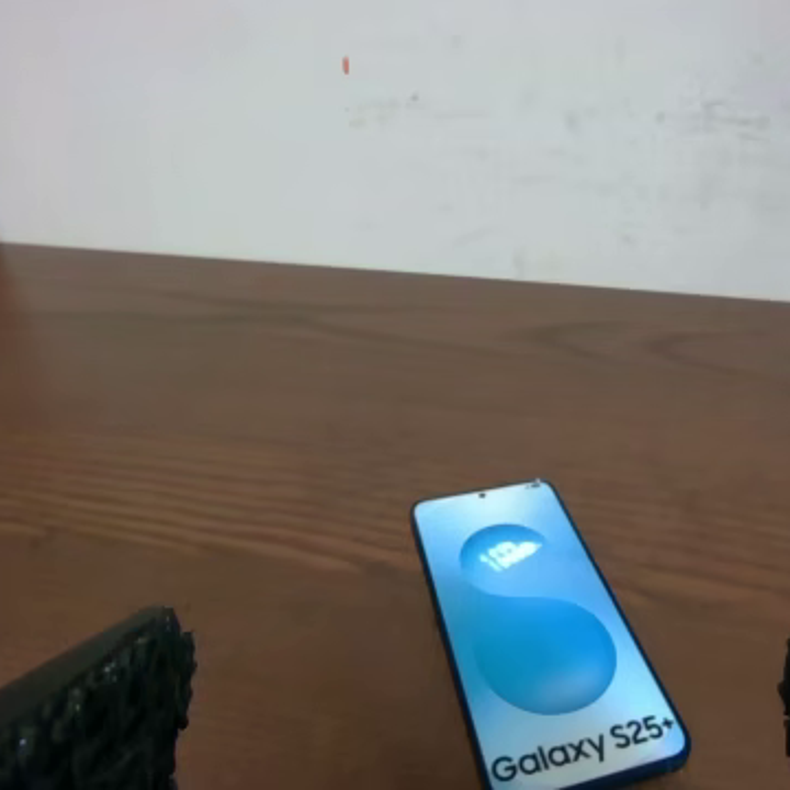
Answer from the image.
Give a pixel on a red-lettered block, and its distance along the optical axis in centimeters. Not in the image.
